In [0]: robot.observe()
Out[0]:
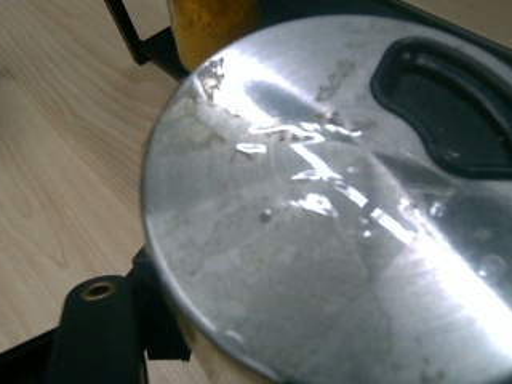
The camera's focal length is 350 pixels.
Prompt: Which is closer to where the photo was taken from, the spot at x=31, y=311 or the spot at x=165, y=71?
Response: The spot at x=31, y=311.

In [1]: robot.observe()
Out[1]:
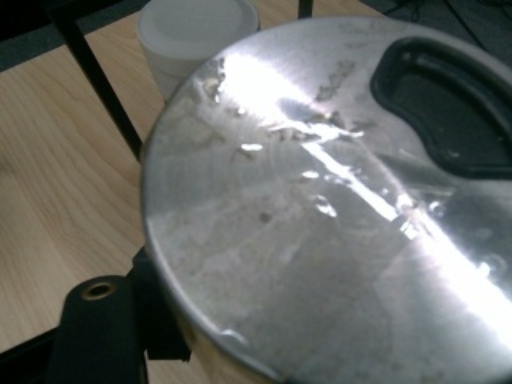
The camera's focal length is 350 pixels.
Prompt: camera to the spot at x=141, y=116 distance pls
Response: Approx. 37.8 centimetres.

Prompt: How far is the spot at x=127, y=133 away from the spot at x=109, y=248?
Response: Approx. 10.0 centimetres.

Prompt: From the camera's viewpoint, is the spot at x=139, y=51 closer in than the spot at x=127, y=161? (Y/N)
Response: N.

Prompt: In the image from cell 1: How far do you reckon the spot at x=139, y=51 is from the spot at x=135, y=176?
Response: Approx. 18.6 centimetres.

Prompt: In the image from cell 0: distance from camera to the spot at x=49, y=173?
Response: Approx. 28.7 centimetres.

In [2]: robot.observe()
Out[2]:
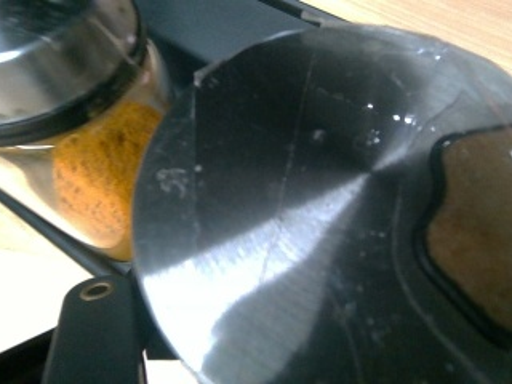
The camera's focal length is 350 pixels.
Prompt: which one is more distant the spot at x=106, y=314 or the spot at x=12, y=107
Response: The spot at x=12, y=107.

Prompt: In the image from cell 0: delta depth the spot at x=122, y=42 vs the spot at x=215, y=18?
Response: Approx. 11.9 centimetres.

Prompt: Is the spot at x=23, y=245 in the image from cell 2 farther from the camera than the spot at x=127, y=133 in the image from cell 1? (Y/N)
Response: N.

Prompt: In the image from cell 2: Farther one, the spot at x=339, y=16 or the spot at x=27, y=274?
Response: The spot at x=339, y=16.

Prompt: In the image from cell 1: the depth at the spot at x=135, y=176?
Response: Approx. 34.0 centimetres.

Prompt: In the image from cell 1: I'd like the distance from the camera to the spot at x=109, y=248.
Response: Approx. 30.1 centimetres.

